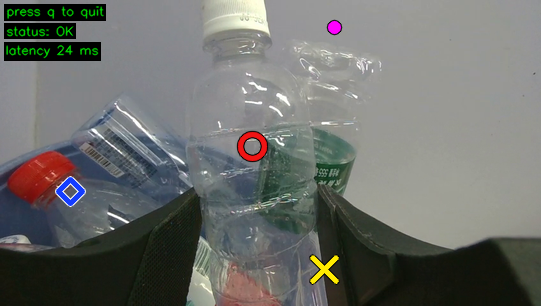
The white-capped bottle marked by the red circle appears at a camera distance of 12.1 centimetres.
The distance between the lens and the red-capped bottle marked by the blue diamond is 16.6 centimetres.
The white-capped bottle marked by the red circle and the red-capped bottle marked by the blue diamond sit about 12.5 centimetres from each other.
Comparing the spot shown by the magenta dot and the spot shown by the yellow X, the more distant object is the spot shown by the magenta dot.
